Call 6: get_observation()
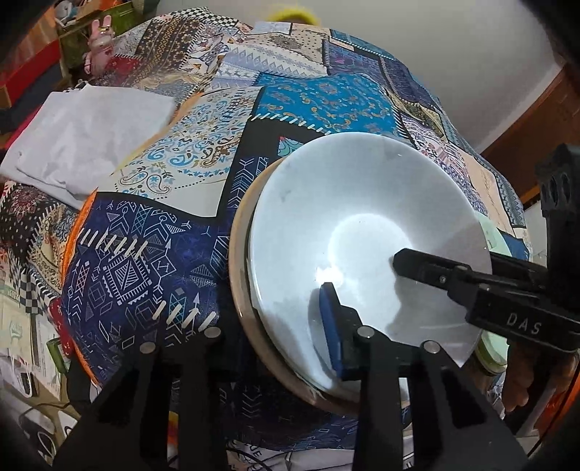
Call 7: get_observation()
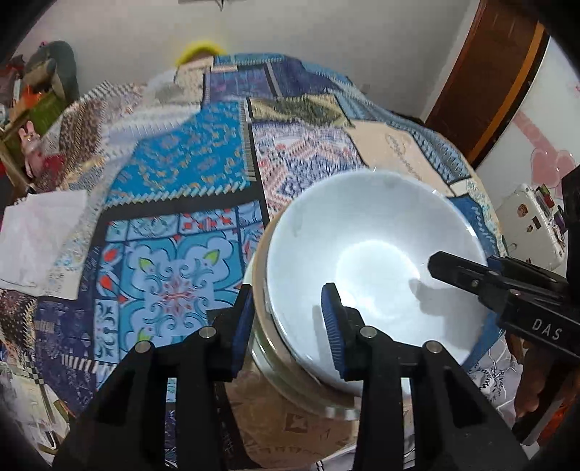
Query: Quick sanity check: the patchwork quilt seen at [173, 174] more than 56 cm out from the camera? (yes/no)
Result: no
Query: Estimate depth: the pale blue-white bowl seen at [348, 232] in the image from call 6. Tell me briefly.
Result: About 14 cm.
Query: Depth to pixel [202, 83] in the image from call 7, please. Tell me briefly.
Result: About 52 cm.
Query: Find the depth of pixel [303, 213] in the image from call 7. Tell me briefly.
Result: Pixel [303, 213] in the image from call 7 sits about 14 cm away.
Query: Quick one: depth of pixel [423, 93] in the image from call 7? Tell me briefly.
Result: I'd say 160 cm.
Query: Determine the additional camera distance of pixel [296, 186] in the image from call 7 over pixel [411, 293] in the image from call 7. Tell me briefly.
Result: Pixel [296, 186] in the image from call 7 is farther by 11 cm.
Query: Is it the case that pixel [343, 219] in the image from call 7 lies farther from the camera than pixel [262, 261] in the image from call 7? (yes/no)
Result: yes
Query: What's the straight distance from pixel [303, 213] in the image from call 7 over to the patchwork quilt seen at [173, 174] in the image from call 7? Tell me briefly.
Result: approx 22 cm
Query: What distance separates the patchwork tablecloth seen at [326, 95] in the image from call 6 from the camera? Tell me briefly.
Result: I'd say 27 cm.
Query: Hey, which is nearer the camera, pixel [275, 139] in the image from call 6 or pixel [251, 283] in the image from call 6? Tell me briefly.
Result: Pixel [251, 283] in the image from call 6 is nearer the lens.
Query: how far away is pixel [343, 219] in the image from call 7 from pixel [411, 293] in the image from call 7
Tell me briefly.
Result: I get 8 cm.
